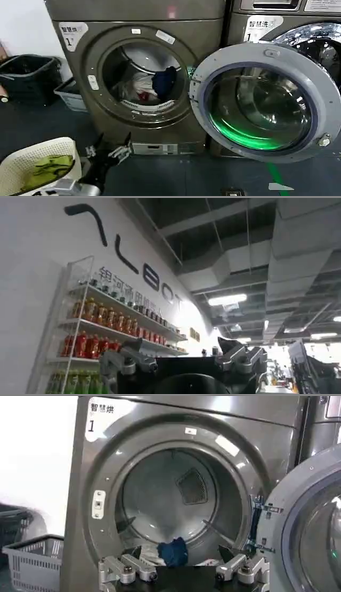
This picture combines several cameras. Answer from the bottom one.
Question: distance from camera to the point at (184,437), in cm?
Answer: approximately 22.3 centimeters

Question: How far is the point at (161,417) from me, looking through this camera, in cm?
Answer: approximately 22.3 centimeters

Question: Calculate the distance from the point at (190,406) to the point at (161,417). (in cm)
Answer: approximately 4.1 centimeters

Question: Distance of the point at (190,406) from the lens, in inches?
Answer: approximately 8.9 inches

